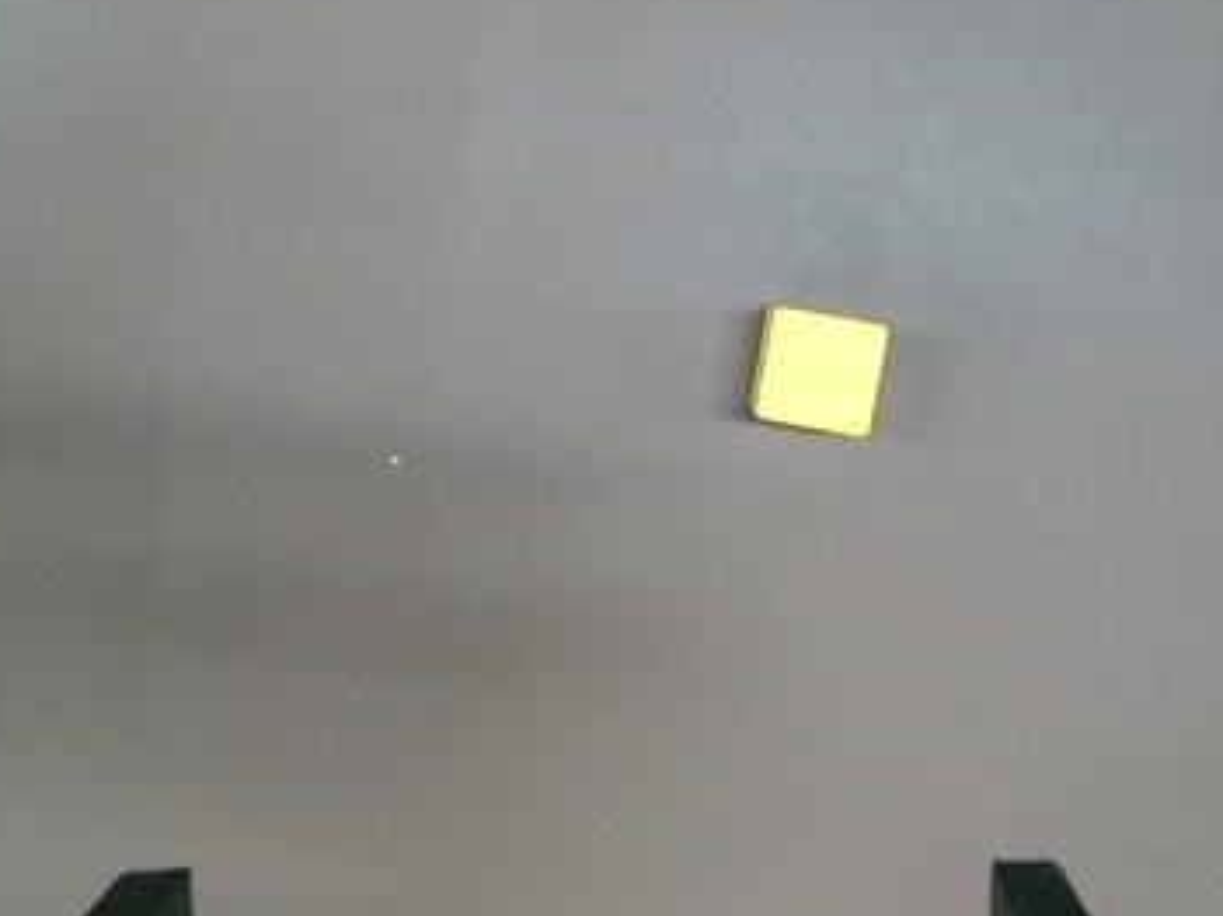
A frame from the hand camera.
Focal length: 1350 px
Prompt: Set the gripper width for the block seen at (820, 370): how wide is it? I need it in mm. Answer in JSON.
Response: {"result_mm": 54}

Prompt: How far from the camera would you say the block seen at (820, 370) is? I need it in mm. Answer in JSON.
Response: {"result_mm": 587}

